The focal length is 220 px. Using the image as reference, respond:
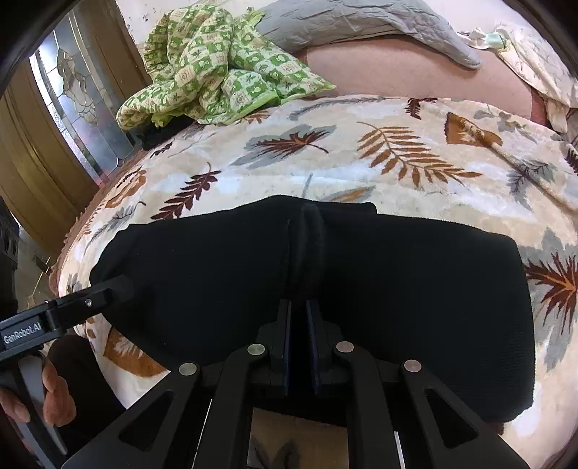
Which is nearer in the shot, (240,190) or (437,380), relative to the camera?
(437,380)

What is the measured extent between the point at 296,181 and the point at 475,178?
0.216 m

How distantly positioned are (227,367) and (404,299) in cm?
8.6

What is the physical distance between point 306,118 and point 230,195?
0.227m

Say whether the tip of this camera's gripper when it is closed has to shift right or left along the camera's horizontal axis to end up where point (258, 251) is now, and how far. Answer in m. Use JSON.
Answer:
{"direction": "left", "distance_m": 0.025}

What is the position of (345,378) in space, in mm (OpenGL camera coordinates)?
(17, -44, -64)

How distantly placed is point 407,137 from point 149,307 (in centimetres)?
36.3

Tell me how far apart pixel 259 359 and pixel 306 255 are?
6.7 cm

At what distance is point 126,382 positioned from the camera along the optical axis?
0.461ft

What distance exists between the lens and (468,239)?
10.4cm

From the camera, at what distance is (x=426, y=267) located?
0.104 meters

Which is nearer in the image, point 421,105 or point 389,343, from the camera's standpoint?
point 389,343

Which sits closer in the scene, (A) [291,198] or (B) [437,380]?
(B) [437,380]

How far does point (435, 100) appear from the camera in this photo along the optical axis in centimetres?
33.9

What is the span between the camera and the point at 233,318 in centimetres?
12.7

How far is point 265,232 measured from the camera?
0.151 meters

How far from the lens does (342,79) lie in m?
0.430

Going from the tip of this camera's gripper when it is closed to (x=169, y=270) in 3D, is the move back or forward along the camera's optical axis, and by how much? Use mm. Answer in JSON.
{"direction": "forward", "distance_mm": 33}

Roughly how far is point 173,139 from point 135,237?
1.569 feet

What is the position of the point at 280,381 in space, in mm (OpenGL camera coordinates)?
(-5, -45, -65)

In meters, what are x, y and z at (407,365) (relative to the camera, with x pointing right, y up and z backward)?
(0.039, -0.041, -0.063)

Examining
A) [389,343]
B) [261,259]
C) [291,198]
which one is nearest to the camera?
[389,343]

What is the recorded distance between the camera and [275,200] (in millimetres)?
165

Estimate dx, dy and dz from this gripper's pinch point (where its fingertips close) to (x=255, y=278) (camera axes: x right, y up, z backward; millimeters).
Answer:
(-25, 18, -5)

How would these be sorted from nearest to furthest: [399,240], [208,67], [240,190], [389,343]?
[389,343], [399,240], [240,190], [208,67]

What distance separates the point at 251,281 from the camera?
13.4cm

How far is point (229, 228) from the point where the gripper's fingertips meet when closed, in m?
0.081
